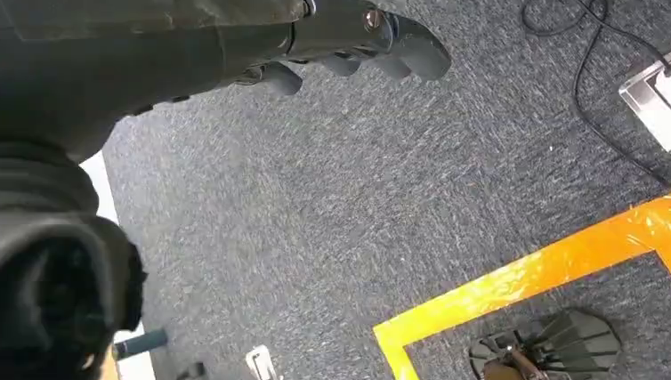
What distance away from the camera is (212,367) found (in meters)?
1.373

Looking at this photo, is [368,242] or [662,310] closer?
[662,310]

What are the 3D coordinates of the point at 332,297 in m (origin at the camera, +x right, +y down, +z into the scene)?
(-0.007, 0.268, 0.946)

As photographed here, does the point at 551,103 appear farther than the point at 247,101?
No

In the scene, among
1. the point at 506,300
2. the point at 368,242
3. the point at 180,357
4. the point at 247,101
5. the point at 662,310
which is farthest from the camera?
the point at 180,357

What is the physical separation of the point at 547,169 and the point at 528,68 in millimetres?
171

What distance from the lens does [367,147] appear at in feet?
2.789

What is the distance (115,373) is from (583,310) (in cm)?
179.3

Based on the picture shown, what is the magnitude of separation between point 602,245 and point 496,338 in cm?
23.4

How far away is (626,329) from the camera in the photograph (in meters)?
0.516

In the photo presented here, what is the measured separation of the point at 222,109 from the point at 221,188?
25.7 centimetres

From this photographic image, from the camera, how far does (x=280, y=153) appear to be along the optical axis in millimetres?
1065

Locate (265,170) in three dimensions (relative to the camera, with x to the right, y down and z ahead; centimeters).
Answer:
(-20.1, -5.6, 111.6)

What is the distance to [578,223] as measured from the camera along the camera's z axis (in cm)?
56.2

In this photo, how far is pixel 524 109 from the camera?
0.616 meters

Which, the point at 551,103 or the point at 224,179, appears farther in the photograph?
the point at 224,179

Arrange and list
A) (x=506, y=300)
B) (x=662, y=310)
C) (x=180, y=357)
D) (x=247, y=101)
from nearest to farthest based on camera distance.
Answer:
(x=662, y=310) → (x=506, y=300) → (x=247, y=101) → (x=180, y=357)

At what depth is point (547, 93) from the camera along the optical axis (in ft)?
1.935

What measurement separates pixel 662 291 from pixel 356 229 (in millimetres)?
561

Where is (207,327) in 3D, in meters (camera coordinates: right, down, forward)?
(-0.459, 0.498, 1.384)

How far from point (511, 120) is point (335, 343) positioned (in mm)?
660

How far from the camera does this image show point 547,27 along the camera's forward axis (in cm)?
58.9

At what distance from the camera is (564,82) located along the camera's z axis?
22.58 inches
